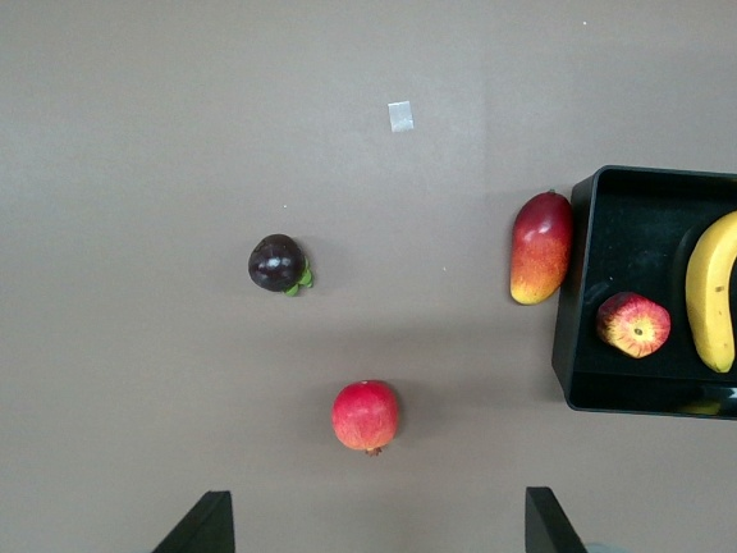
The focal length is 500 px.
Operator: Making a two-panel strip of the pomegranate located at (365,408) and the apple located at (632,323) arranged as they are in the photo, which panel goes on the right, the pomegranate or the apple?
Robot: the apple
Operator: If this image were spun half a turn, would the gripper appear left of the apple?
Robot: no
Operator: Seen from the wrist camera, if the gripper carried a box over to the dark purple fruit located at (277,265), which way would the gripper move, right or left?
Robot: left
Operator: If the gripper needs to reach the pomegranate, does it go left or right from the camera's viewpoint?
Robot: left
